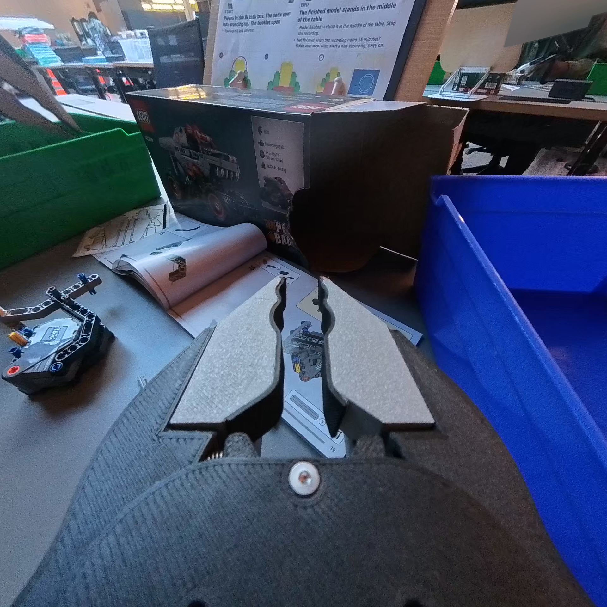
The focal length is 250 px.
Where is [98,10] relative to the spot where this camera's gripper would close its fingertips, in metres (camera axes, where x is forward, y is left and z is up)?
(4.105, 3.433, 4.889)

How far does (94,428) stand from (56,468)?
25mm

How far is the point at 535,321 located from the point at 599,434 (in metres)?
0.196

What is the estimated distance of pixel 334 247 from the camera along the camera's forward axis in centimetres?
28.8

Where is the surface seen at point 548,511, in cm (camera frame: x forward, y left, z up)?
(9.0, -8.7, -7.4)

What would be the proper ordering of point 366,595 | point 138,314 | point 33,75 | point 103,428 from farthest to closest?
point 33,75
point 138,314
point 103,428
point 366,595

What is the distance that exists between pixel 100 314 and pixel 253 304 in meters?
0.222

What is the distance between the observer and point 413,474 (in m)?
0.051

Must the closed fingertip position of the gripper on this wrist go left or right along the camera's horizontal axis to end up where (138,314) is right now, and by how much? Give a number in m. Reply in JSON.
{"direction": "left", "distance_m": 0.157}

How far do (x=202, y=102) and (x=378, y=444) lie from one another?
297 millimetres

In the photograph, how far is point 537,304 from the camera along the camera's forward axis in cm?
23.7

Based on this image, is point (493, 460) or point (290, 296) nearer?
point (493, 460)

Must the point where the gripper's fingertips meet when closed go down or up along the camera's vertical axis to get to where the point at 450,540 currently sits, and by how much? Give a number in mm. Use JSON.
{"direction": "down", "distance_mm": 53}

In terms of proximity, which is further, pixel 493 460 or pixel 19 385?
pixel 19 385

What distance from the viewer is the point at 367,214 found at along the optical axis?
25.3cm

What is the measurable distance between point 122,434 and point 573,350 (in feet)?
0.963

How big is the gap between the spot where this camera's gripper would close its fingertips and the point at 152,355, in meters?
0.149

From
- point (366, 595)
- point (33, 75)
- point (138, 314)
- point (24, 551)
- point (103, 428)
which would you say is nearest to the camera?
point (366, 595)

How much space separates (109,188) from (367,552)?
1.551 feet

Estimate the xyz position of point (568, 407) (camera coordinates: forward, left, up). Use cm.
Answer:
(7.7, -8.0, -3.1)

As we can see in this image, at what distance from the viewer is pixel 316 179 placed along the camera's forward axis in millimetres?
218

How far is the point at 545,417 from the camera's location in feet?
0.288

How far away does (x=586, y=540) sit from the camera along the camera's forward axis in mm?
74

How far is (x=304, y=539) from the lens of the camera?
0.042 meters

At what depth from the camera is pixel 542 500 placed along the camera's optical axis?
0.304ft

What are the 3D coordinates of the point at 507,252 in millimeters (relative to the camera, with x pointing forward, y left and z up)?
(230, -184, 46)
